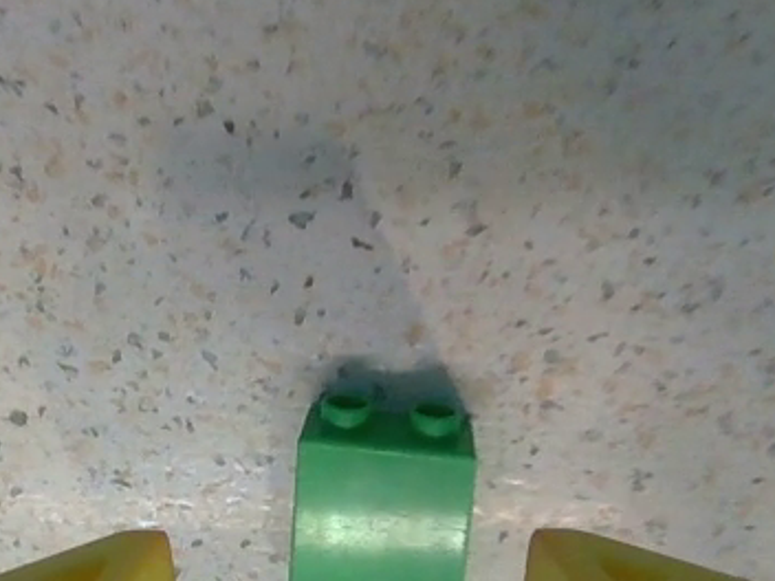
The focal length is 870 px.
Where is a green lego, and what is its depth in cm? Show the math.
Position in the image: (384, 498)
Edges: (296, 509), (467, 526)
Size in pixels = sqrt((467 - 296)^2 + (526 - 509)^2) = 172 px
Actual size: about 3.0 cm
Depth = focal length * actual size / size in pixels = 870 * 3.0 / 172 = 15.2 cm
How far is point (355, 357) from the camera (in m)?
0.163
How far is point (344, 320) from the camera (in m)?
0.162
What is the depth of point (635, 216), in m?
0.153
